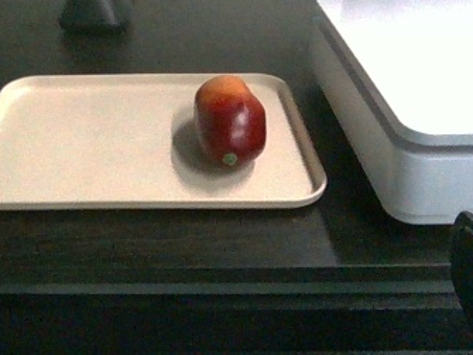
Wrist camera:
The remaining forward travel before the fingers are even with the beige tray at (78, 144) is 36.3 cm.
Ignoring sideways offset, the dark red mango at (229, 120) is ahead of the fingertips along the approach axis by 32.1 cm.
Measured sideways from the fingers, the position of the dark red mango at (229, 120) is 4.6 cm right.
